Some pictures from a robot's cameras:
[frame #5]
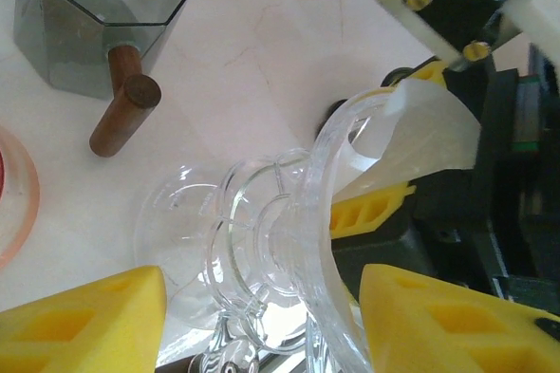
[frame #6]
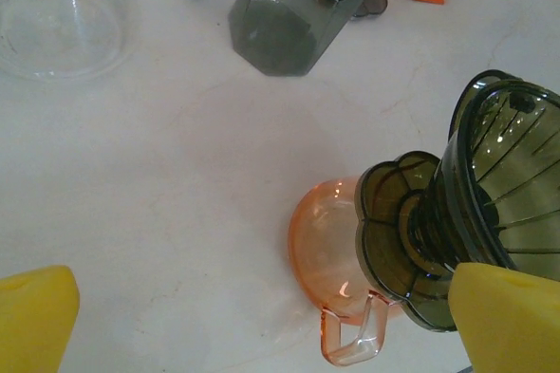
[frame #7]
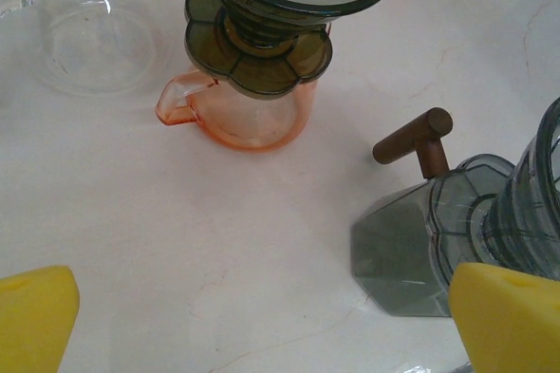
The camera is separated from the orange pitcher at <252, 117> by 12 in.
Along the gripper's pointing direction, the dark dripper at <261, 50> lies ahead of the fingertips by 6 in.
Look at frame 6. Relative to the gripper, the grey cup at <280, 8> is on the right.
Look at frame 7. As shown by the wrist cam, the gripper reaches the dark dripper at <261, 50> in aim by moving up.
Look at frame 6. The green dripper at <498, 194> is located 6 in from the end effector's fingertips.
